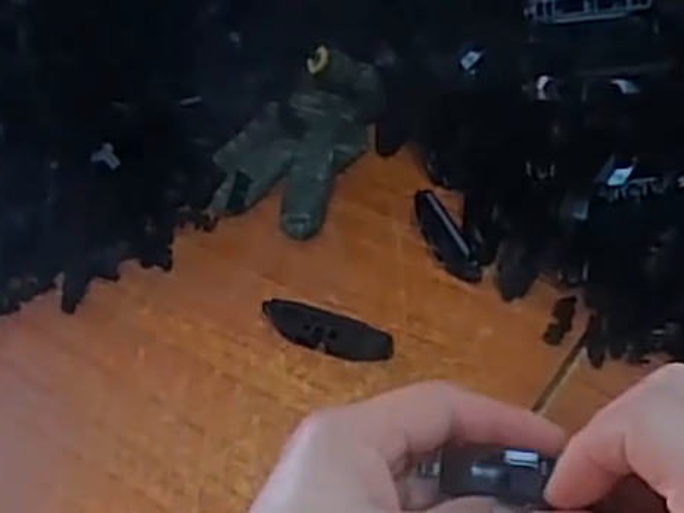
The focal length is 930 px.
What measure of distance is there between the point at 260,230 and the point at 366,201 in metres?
0.075

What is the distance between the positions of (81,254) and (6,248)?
0.152 feet

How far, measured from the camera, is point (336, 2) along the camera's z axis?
0.734 meters

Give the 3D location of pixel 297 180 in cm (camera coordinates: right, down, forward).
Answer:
(-3.1, -5.2, 63.5)

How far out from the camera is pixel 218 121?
2.205 feet

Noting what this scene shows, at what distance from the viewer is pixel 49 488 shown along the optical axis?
48.1 centimetres

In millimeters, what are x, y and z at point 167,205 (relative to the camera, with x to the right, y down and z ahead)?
(-119, -35, 633)

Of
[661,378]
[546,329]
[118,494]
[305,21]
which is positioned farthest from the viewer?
[305,21]

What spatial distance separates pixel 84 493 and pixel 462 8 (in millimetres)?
423

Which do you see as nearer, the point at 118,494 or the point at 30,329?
the point at 118,494

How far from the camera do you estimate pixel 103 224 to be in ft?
2.012

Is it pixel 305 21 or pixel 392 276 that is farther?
pixel 305 21

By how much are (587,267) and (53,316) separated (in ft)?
1.066

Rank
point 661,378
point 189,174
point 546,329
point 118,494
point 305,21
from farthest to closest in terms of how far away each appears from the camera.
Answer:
1. point 305,21
2. point 189,174
3. point 546,329
4. point 118,494
5. point 661,378

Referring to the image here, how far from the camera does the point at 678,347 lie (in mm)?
497

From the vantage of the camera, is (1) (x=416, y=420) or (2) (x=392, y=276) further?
(2) (x=392, y=276)

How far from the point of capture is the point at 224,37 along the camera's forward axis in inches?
28.01

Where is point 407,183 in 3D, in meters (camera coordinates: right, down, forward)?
(0.045, -0.050, 0.641)

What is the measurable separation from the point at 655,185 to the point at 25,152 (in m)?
0.393

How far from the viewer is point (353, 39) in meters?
0.710

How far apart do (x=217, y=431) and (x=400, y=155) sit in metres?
0.255

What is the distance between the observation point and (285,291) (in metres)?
0.574

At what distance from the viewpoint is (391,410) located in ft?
1.043
